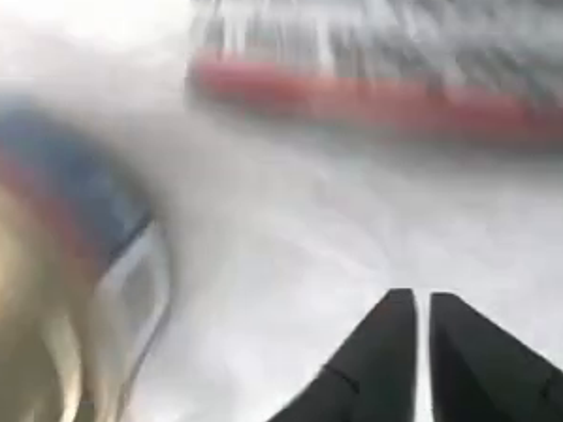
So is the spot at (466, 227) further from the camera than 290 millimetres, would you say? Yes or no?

No

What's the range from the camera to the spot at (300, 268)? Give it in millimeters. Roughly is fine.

152 millimetres

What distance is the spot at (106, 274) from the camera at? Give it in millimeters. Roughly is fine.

118 millimetres

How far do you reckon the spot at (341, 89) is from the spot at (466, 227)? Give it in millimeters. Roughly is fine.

44 millimetres

